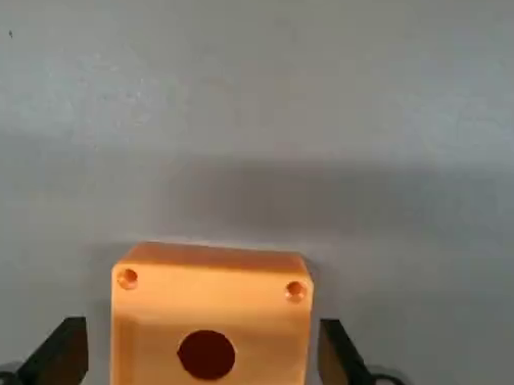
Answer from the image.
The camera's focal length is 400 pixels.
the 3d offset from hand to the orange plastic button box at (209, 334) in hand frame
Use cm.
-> 0.2cm to the right, then 0.4cm down, then 0.1cm back
